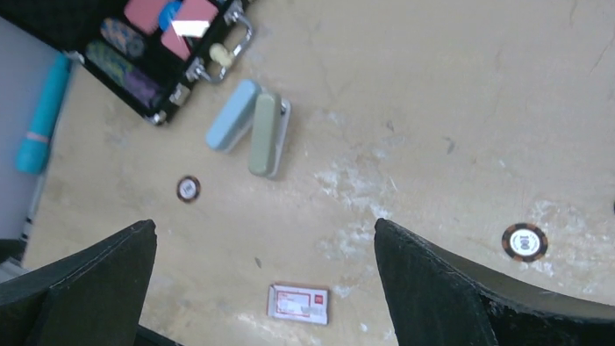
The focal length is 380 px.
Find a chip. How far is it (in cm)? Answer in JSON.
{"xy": [523, 238], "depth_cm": 38.8}
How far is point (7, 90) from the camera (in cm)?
64.3
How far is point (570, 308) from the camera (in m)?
0.065
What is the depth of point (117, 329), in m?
0.112
